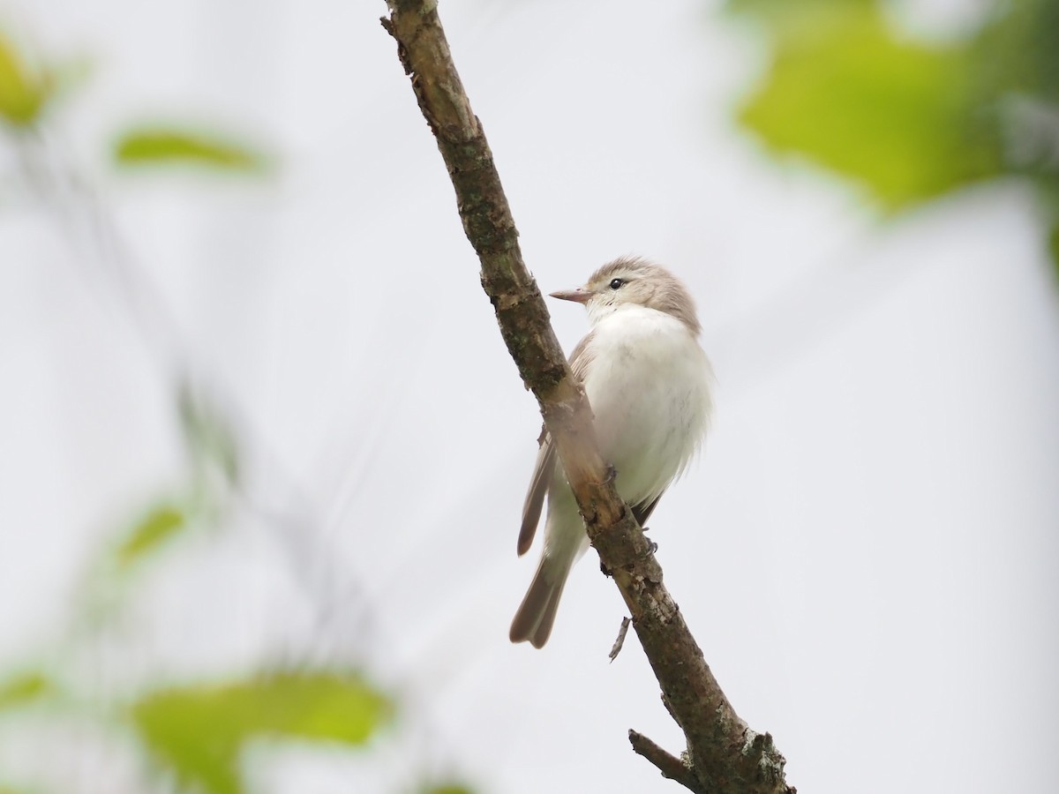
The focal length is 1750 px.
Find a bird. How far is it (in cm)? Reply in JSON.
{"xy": [627, 418], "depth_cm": 46.4}
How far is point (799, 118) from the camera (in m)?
0.221
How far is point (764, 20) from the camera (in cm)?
22.4
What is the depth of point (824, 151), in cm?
22.0
